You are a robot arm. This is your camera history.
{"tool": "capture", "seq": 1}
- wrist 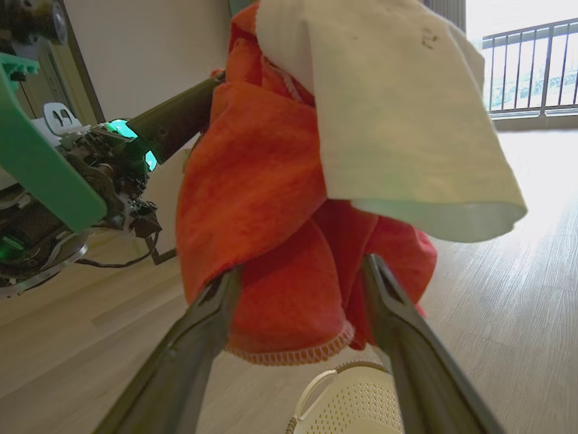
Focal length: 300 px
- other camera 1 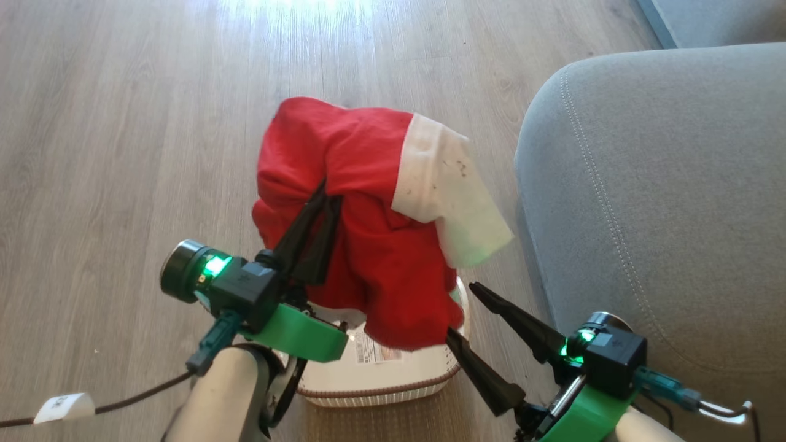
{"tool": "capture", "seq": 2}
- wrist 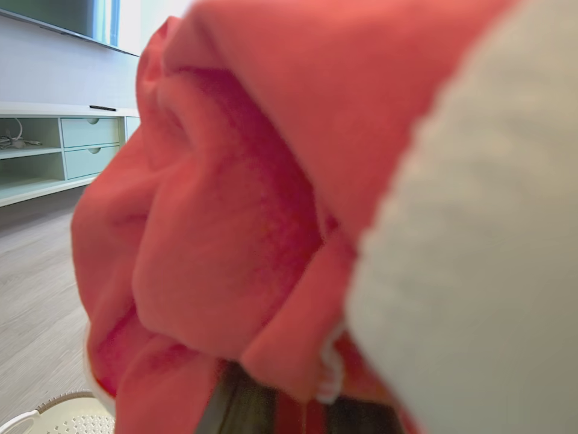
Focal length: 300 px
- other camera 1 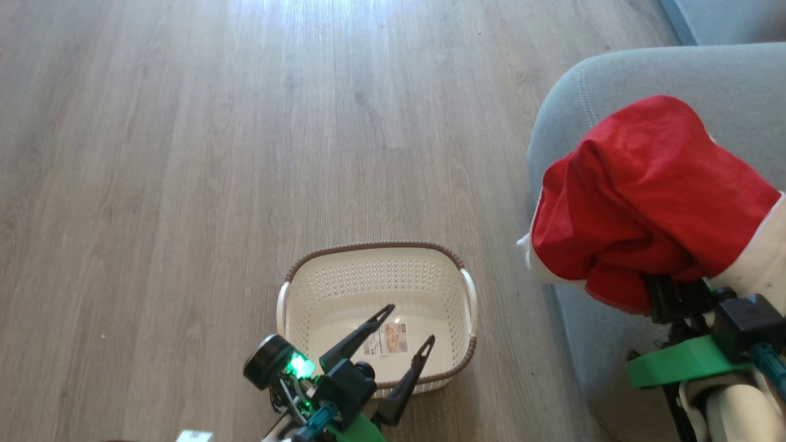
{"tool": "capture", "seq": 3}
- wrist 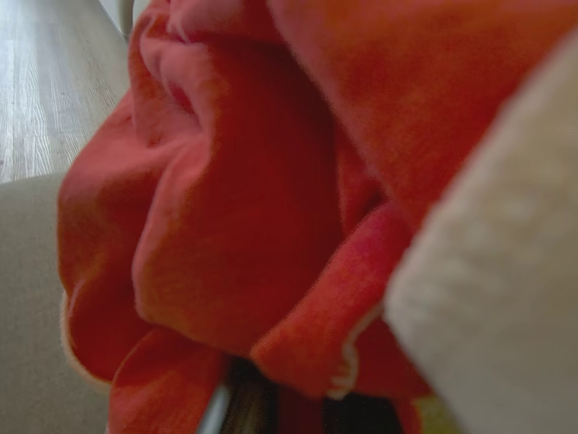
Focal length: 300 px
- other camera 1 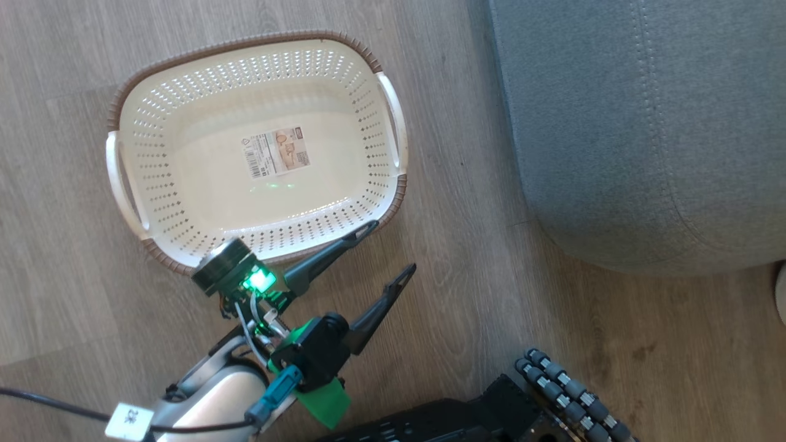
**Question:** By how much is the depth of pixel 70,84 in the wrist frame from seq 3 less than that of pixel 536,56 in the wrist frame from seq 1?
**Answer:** 147.8 cm

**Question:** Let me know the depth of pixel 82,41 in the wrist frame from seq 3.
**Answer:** about 136.9 cm

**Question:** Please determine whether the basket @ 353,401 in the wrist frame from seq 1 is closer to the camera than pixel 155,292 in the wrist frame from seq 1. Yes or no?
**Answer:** yes

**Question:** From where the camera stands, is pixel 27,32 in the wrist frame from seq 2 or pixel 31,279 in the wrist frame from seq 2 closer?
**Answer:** pixel 31,279 in the wrist frame from seq 2

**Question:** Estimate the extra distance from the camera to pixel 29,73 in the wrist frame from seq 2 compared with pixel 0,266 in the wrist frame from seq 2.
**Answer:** about 43.0 cm

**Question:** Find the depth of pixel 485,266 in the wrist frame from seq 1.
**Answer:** about 95.8 cm

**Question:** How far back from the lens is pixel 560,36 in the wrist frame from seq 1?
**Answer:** about 240.3 cm

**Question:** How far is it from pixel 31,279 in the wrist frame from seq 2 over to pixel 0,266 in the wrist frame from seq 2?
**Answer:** about 15.8 cm

